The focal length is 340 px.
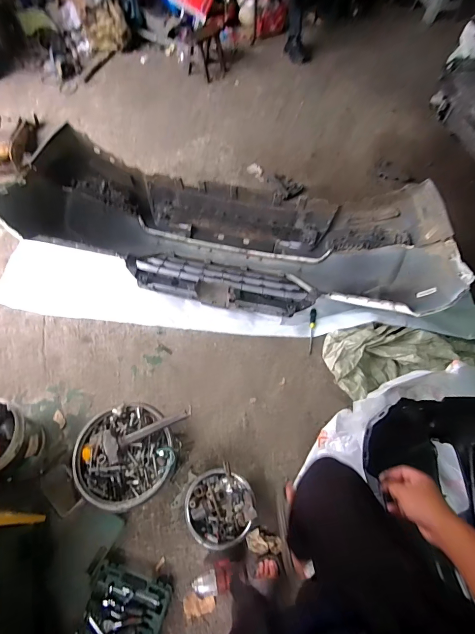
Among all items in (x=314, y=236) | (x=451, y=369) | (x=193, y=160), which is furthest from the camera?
(x=193, y=160)

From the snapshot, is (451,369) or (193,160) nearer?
(451,369)

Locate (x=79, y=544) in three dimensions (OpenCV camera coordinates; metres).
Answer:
(-0.564, 0.808, 1.173)

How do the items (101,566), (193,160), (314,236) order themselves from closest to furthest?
(101,566) < (314,236) < (193,160)

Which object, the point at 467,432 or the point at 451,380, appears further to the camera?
the point at 451,380

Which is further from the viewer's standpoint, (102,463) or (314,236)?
(314,236)

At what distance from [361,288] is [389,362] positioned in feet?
1.22

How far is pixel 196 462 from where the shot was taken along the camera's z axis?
135.4cm

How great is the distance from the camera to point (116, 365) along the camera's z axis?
1.52 meters

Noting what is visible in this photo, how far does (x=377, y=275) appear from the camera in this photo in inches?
63.57

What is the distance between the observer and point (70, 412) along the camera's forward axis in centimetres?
142.1

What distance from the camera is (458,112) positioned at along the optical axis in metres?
2.04

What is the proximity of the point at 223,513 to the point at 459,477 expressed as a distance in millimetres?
869

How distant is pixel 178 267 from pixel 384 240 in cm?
101.8

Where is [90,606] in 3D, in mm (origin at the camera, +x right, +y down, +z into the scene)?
(-489, 962, 1093)

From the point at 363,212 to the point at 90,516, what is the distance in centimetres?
179.4

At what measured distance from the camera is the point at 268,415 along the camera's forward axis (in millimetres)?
1459

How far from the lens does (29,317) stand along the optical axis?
5.197ft

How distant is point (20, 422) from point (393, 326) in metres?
1.58

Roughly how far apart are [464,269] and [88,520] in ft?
5.53

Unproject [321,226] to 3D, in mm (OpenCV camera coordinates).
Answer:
(444, -480, 1817)

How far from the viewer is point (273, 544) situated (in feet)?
4.00

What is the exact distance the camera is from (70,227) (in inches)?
62.21
